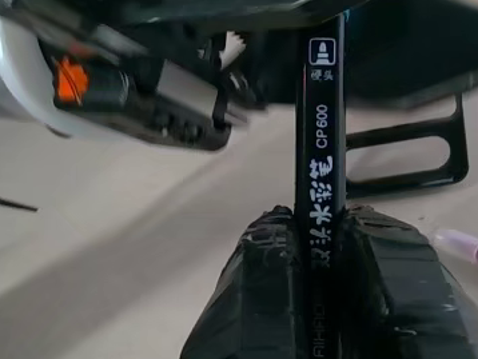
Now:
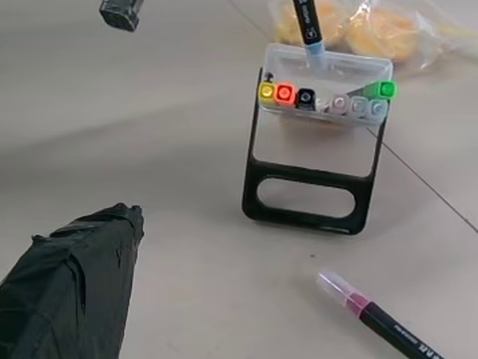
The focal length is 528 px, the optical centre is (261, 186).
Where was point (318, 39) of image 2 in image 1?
moved
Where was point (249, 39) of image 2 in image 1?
hidden
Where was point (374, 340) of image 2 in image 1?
out of view
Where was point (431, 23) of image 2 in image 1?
out of view
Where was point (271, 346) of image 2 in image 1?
hidden
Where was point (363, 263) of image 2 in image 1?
out of view
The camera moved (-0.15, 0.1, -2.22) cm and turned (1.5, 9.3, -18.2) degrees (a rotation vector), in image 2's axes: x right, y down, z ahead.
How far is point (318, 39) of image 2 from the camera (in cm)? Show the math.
Match in image 1: it moved, so can't triangulate
Estimated depth ≈ 27.6 cm
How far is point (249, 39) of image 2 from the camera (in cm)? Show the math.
Match in image 1: hidden, so can't triangulate
Estimated depth ≈ 46.7 cm
